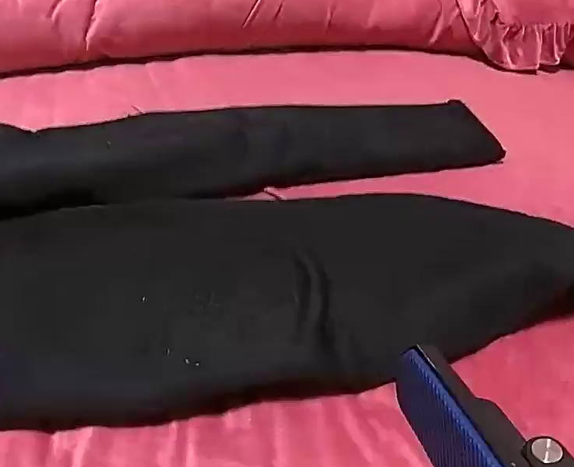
Prompt: How far away does the point at <175, 281> sit from the point where this was shot? Round it.
Response: 34 cm

Prompt: what is distance between the point at <238, 186> and the point at <241, 32>
Round it.
Response: 44 cm

Prompt: Is the point at <300, 337> more in the foreground than the point at <238, 186>?
Response: yes

Prompt: Okay, the point at <448, 117> versus the point at <228, 453>: which one's closer to the camera?
Response: the point at <228, 453>

